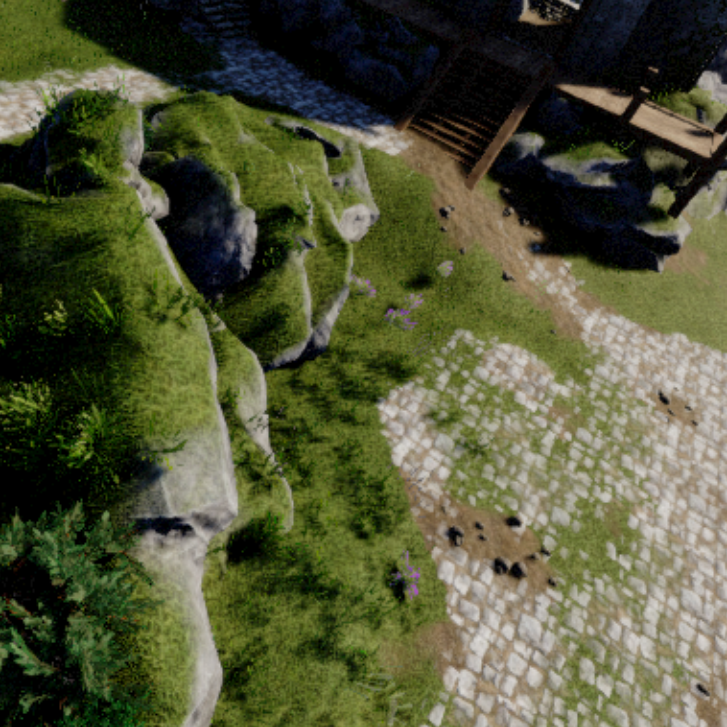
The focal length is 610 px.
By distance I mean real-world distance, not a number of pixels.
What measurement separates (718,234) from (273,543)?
2352 cm

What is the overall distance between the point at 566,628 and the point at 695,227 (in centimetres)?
1881

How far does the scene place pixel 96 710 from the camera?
6719mm

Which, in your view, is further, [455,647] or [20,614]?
[455,647]

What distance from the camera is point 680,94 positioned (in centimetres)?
2452

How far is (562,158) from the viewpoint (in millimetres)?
20459

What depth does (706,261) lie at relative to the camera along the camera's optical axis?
24.6 meters

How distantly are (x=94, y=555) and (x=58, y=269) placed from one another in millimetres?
4466

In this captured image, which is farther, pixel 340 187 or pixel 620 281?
pixel 620 281

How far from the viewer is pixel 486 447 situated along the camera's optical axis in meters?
14.7

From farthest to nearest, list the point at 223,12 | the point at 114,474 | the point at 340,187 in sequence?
the point at 223,12 → the point at 340,187 → the point at 114,474

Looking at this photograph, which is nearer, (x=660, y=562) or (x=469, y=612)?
(x=469, y=612)

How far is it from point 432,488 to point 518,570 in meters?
2.15

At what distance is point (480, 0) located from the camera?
22.8 meters

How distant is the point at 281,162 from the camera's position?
1492cm

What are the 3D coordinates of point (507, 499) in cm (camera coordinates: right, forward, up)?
(293, 1393, -282)

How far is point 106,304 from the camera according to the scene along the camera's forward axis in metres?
8.54

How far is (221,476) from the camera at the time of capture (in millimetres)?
8536

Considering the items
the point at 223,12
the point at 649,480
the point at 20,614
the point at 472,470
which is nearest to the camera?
the point at 20,614

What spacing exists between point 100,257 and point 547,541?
10.4m

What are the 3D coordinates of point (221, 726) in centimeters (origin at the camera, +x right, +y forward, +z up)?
(-202, 877, -497)

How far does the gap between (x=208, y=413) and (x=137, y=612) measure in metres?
2.84

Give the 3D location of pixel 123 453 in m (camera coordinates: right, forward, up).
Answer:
(-3.22, 7.95, -1.19)
